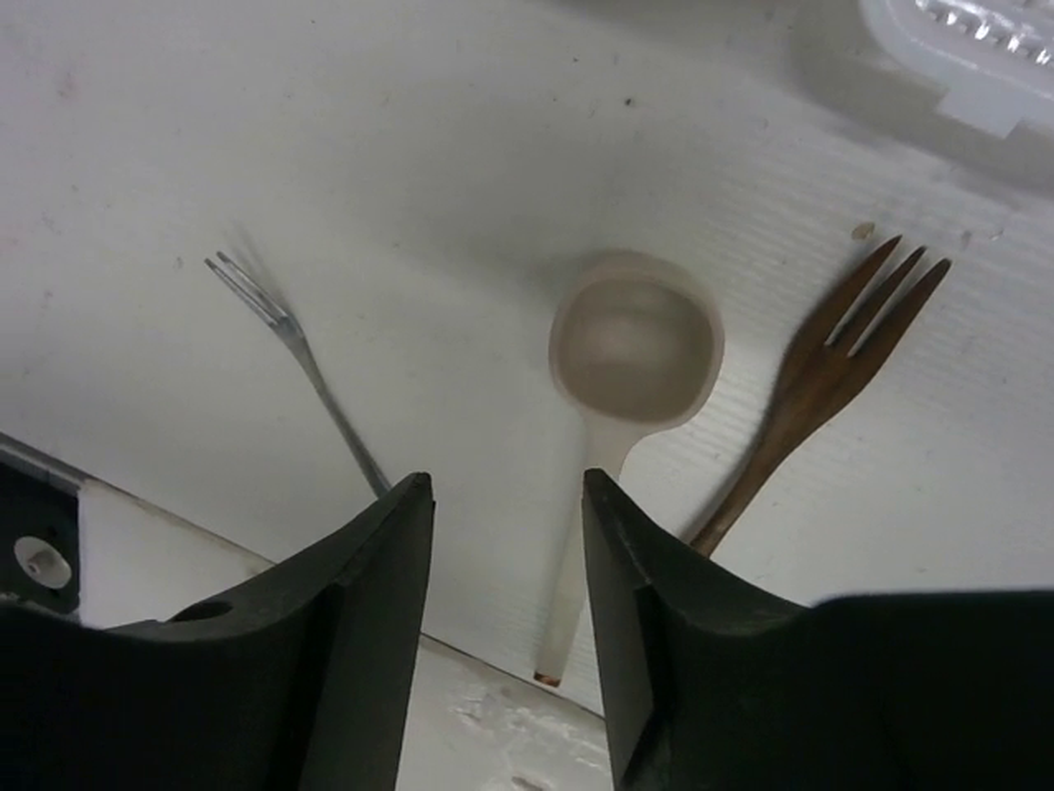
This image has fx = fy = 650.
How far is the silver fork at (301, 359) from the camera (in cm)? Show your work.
Actual size ≈ 9.2 cm
Endpoints: (223, 253), (380, 467)
Size in pixels = √((380 - 223)² + (467 - 253)²) = 265 px
Distance from the camera = focal length × actual size / size in pixels = 650 × 9.2 / 265 = 22.6 cm
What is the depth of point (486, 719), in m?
0.280
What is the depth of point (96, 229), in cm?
23.1
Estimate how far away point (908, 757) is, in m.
0.029
